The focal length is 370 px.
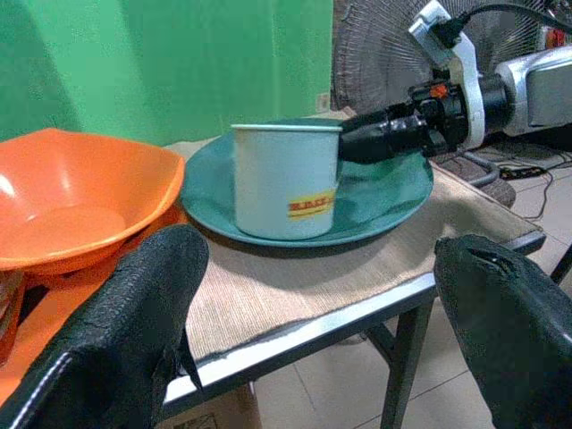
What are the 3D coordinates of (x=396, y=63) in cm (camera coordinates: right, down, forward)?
(19.9, -28.2, 66.4)

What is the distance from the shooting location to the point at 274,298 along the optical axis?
0.811 feet

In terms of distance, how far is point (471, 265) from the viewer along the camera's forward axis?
81mm

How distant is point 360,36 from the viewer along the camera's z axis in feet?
2.101

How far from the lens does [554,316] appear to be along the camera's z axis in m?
0.062

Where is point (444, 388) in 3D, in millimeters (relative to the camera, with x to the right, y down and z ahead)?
(360, 397, 832)

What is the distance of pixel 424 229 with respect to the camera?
11.72 inches

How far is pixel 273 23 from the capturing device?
0.431 metres

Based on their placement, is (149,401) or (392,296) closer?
(149,401)

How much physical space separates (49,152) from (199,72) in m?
0.189

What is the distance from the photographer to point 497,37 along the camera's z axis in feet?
2.228

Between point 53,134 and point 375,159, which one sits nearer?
point 375,159

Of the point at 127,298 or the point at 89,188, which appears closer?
the point at 127,298

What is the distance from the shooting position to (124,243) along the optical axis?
0.820 ft

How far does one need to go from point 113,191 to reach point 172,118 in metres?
0.154

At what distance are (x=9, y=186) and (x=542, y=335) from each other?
0.367 meters

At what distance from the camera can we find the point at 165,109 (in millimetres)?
437

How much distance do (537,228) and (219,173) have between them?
0.284 m

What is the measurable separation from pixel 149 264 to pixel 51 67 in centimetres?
39.9

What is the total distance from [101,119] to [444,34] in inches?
14.30

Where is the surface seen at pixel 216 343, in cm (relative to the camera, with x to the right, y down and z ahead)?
(-4.4, 7.8, 22.3)

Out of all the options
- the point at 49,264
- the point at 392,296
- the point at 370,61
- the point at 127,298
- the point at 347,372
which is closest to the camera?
the point at 127,298

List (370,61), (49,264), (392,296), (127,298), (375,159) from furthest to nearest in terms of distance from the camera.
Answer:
(370,61)
(375,159)
(392,296)
(49,264)
(127,298)
